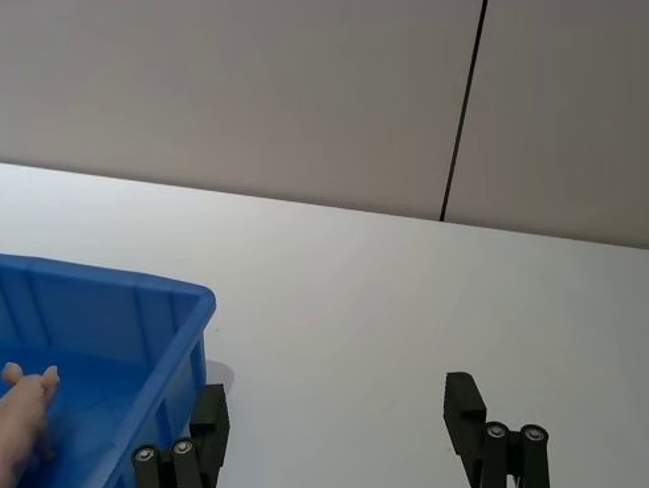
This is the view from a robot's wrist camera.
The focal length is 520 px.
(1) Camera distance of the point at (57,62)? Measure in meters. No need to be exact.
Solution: approx. 0.53 m
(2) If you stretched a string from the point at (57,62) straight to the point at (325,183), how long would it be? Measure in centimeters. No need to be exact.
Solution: approx. 30 cm
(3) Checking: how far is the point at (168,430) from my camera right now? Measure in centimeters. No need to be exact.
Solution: approx. 28 cm
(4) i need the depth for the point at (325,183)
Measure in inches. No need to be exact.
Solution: approx. 22 in
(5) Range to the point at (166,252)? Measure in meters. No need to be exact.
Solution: approx. 0.47 m
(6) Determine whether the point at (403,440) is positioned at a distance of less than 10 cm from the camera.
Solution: no
